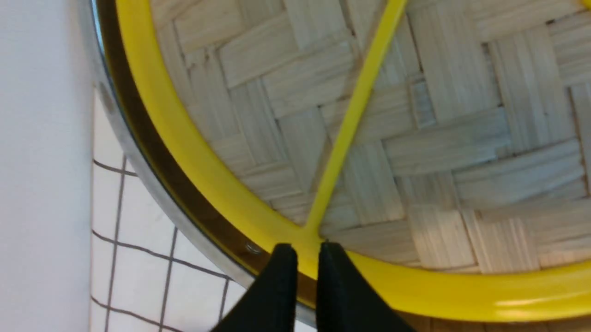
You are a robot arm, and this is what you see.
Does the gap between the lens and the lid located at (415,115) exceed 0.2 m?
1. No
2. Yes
1
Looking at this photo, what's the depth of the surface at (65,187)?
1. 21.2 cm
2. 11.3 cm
1
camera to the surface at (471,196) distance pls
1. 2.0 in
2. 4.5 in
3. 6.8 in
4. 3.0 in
2
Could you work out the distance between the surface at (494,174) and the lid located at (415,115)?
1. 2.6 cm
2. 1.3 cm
1
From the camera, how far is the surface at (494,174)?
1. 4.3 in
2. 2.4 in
1
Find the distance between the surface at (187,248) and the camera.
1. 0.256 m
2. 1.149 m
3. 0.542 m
1
